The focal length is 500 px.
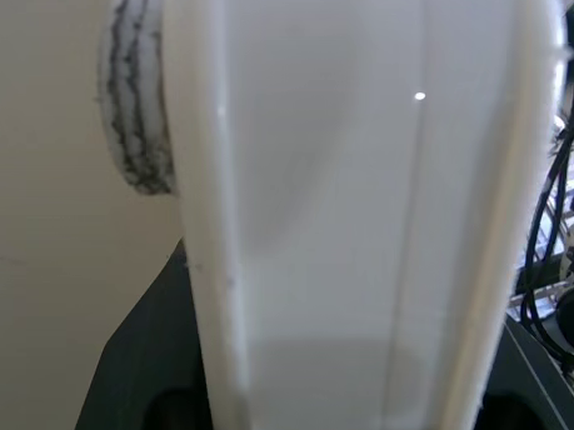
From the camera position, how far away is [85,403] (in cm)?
6.0

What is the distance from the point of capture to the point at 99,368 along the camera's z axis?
0.206 ft

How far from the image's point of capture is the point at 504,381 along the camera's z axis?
0.064 metres

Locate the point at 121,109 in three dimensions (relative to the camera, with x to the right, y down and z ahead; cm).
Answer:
(-1.9, -1.2, 5.6)

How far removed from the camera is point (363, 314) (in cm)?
5.7

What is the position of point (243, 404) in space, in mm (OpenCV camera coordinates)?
(-5, 23, 59)

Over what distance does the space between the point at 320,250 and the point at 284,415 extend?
0.021m

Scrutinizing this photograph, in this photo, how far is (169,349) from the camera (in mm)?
64

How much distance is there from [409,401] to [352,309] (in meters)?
0.014

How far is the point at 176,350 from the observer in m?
0.064

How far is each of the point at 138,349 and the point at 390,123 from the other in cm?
4.3

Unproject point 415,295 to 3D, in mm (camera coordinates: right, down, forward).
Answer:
(15, 9, 57)

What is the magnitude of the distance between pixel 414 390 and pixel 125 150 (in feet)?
0.147

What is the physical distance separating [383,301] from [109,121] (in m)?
0.038

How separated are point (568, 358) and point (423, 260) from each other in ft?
1.285

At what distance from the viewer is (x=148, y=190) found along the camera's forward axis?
0.196ft

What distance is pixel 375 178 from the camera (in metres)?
0.054

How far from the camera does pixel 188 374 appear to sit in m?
0.061
